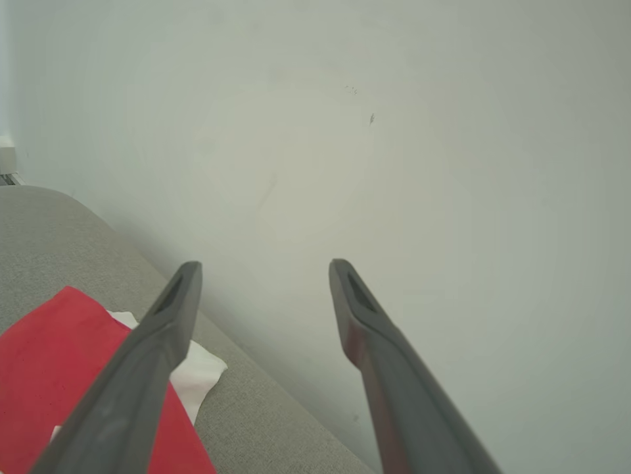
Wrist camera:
Given 800 mm, is the bare wall near column 382, row 131 nearer the camera than that?
a: No
b: Yes
b
I want the one farther from the camera, the point at column 251, row 193 or the point at column 122, row 184.
a: the point at column 251, row 193
b: the point at column 122, row 184
b
Depth estimate for the point at column 457, row 237, please.
a: 1304 mm
b: 320 mm
c: 646 mm
b
Depth estimate for the point at column 2, row 326, please.
a: 338 mm
b: 230 mm
b
Which is at less depth: the point at column 414, row 135 or the point at column 202, row 159?
a: the point at column 202, row 159
b: the point at column 414, row 135
b
